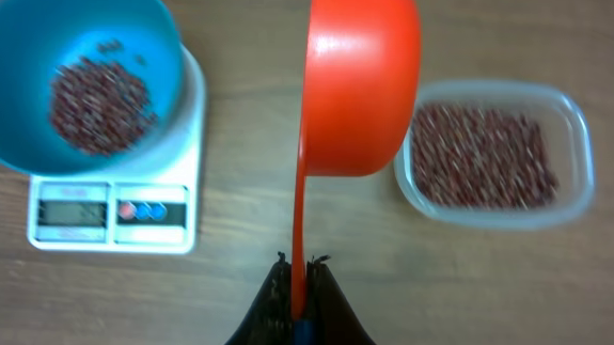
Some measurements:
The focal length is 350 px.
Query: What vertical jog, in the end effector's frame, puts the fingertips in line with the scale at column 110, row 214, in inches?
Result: 4.5 inches down
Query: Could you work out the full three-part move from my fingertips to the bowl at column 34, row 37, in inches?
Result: 9.3 inches left, 1.5 inches up, 9.2 inches forward
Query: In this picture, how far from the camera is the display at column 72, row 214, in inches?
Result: 12.6 inches
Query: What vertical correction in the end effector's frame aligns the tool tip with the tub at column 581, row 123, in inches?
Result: 1.0 inches down
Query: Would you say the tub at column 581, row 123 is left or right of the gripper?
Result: right
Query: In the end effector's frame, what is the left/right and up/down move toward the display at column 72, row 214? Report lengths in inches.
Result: 8.7 inches left, 4.5 inches down
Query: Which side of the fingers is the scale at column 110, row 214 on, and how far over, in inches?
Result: 7.3 inches left
